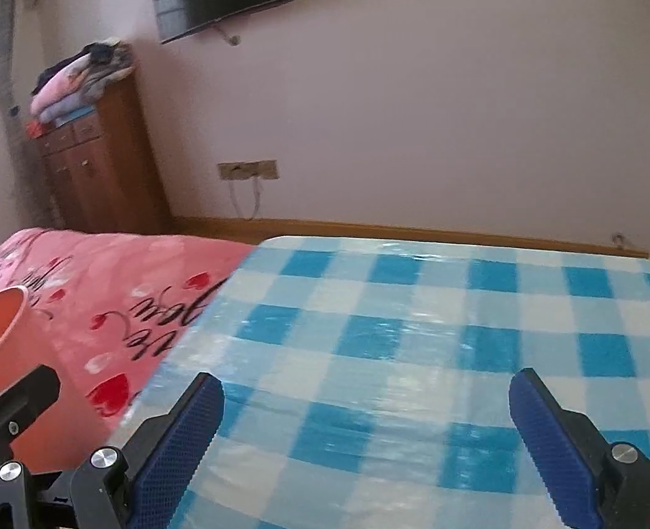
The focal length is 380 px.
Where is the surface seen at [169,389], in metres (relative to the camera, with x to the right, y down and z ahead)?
(-0.157, 0.121, 0.346)

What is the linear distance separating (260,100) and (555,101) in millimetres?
1170

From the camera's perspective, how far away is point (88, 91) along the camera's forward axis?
1.457 metres

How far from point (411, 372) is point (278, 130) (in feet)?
4.801

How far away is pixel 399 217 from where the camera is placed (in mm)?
1585

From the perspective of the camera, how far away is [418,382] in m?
0.305

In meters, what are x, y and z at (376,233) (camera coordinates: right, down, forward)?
(0.222, -0.133, 1.660)

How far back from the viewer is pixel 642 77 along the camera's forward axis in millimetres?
839

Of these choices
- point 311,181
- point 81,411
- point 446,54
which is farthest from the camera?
point 311,181

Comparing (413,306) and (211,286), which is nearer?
(413,306)

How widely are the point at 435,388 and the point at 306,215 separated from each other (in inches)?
60.38

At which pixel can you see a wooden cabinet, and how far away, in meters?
(98, 171), 1.803 meters

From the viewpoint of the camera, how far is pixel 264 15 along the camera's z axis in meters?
1.303

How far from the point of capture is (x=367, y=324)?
14.84 inches

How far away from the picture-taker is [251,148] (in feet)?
5.572

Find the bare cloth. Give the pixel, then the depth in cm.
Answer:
[428, 333], 35.0 cm

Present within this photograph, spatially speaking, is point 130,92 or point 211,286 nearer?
point 211,286

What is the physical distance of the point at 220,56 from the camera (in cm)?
148.9

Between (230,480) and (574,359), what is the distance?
1.015 ft
